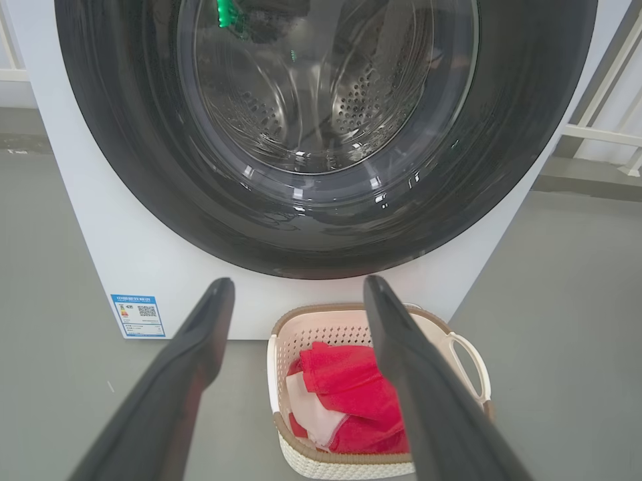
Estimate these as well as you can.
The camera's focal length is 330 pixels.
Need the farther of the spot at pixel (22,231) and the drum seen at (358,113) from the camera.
The spot at pixel (22,231)
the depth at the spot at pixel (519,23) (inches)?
Approximately 11.8 in
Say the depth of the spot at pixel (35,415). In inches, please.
Approximately 18.3 in
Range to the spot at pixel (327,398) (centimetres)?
Approximately 48.3 cm
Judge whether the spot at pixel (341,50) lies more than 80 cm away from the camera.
No
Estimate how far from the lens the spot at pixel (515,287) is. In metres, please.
Approximately 0.867 m
